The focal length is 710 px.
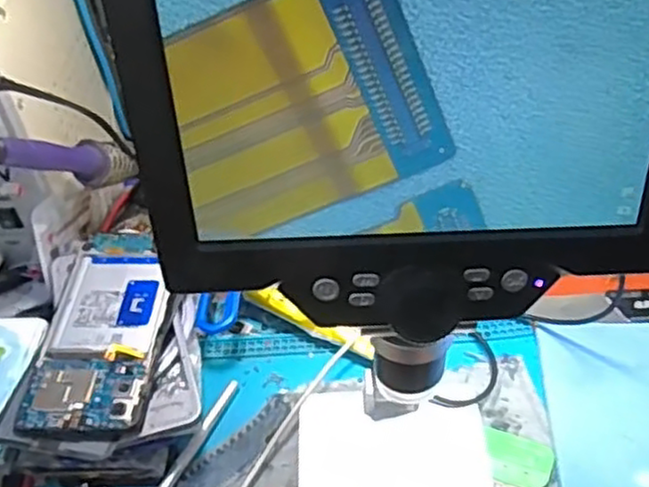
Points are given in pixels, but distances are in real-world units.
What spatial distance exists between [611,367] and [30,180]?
16.74 inches

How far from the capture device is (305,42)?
0.216 m

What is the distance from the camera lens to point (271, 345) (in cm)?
52.6

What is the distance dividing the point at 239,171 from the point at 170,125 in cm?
2.5

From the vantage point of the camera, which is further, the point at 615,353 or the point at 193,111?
the point at 615,353

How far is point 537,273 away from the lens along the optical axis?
0.841 feet

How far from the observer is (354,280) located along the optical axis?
257mm

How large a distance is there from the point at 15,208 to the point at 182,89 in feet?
1.158

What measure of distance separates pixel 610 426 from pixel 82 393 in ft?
1.115

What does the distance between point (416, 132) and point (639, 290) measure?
1.260 feet

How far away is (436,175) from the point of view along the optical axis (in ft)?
0.774

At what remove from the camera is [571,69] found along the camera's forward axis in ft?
0.714

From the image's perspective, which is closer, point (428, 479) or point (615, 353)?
point (428, 479)

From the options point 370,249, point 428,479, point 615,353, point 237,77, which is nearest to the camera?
point 237,77

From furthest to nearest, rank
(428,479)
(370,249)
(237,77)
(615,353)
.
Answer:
(615,353), (428,479), (370,249), (237,77)

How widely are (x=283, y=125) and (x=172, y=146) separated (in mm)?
36

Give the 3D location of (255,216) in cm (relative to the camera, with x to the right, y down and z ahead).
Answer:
(-2.3, -0.9, 24.6)

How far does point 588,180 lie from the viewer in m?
0.236

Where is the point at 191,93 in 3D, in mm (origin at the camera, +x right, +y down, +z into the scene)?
(-39, -45, 224)

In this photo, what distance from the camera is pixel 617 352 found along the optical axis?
19.27 inches

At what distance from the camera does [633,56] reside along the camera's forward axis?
0.215 metres

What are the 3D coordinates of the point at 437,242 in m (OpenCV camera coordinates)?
(0.040, 0.000, 0.248)
